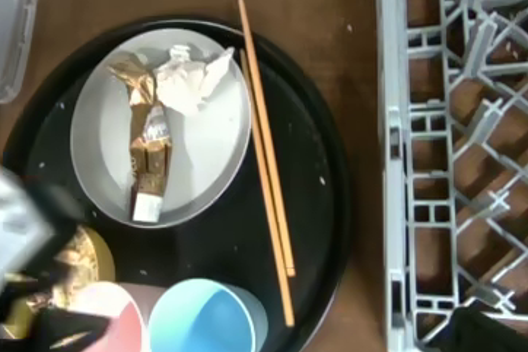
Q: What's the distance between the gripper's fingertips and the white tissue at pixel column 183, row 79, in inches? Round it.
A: 13 in
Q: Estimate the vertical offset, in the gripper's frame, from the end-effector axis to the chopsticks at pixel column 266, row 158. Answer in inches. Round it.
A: down by 4 in
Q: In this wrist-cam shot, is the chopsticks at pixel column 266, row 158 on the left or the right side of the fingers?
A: right
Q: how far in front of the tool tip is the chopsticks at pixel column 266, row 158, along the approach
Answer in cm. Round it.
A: 30 cm
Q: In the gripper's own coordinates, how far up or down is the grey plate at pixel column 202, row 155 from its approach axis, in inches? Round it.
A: down by 4 in
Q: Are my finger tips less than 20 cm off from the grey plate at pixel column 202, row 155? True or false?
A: false
